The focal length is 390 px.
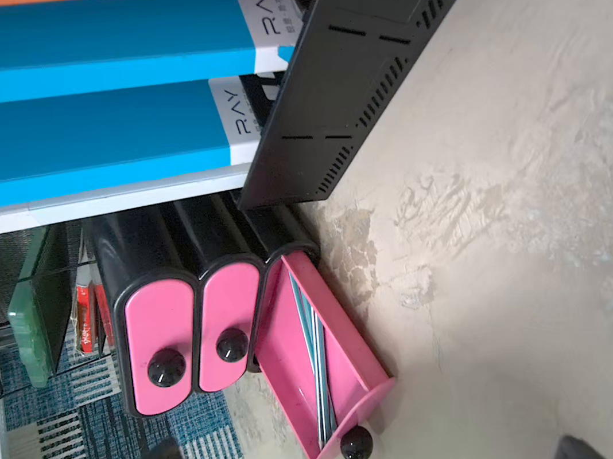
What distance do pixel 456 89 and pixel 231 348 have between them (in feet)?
0.97

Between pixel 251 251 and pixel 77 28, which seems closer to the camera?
pixel 77 28

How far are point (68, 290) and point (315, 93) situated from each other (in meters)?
0.55

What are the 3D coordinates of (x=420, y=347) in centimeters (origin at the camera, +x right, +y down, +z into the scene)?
(9.2, 8.8, 29.6)

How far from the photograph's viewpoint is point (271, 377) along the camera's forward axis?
469 mm

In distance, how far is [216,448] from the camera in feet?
2.77

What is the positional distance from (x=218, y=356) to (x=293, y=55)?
300 mm

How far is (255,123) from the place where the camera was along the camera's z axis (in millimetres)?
306

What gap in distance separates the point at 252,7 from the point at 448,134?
13.9 centimetres

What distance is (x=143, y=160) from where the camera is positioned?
0.28 m

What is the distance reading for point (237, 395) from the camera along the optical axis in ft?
2.47

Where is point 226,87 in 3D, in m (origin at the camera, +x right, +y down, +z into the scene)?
(-0.058, -0.100, 0.314)

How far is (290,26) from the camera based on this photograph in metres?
0.24

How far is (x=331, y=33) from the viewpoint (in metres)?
0.22

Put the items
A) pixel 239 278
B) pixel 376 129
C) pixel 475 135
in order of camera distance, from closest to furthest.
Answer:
pixel 475 135, pixel 376 129, pixel 239 278

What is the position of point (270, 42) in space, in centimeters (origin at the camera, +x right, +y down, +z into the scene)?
(-1.9, -10.1, 23.7)

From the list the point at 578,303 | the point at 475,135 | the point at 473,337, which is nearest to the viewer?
the point at 578,303

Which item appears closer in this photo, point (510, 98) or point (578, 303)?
point (578, 303)

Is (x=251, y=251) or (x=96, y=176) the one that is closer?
(x=96, y=176)

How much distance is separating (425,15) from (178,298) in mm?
273

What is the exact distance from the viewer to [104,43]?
218mm

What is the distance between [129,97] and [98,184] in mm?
60

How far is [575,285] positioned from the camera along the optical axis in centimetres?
18.4
